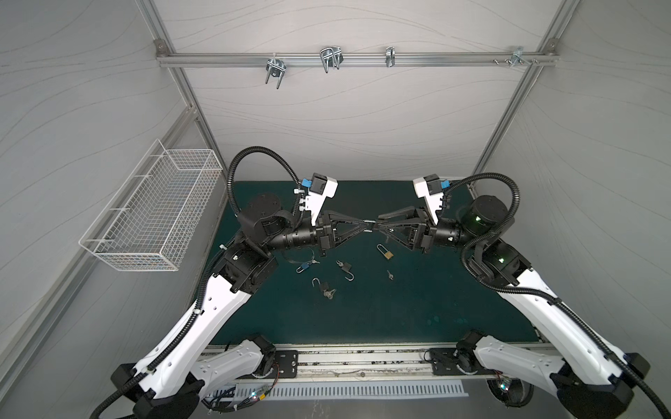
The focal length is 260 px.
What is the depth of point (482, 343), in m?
0.643
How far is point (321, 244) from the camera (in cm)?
46.5
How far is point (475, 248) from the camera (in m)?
0.474
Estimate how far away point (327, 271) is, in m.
0.939
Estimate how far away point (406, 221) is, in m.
0.492
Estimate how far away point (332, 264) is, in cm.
95.6
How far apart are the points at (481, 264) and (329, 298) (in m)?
0.549
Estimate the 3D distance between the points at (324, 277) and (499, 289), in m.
0.598
